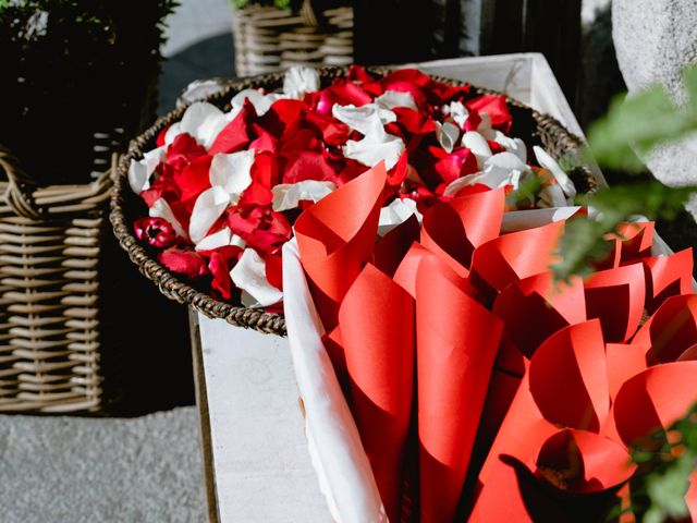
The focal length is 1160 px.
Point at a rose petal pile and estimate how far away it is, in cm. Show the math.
Location: (315, 158)
Edges: (135, 223), (511, 122)
Size in pixels = sqrt((511 - 135)**2 + (223 - 122)**2) = 389 px
Actual size ~ 33.6 cm
Depth = focal length * actual size / size in pixels = 1160 * 33.6 / 389 = 100.2 cm
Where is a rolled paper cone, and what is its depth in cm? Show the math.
Location: (339, 240)
Edges: (317, 309), (380, 163)
Size in pixels = sqrt((380 - 317)**2 + (309 - 163)**2) = 159 px
Actual size ~ 10.9 cm
Depth = focal length * actual size / size in pixels = 1160 * 10.9 / 159 = 79.5 cm
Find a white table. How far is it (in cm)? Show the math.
Location: (264, 361)
Edges: (211, 518), (525, 53)
Size in pixels = sqrt((525 - 211)**2 + (518 - 53)**2) = 561 px
Actual size ~ 44.8 cm
Depth = focal length * actual size / size in pixels = 1160 * 44.8 / 561 = 92.6 cm
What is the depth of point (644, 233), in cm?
82.7
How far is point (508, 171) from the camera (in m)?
0.99
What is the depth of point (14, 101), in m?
1.22
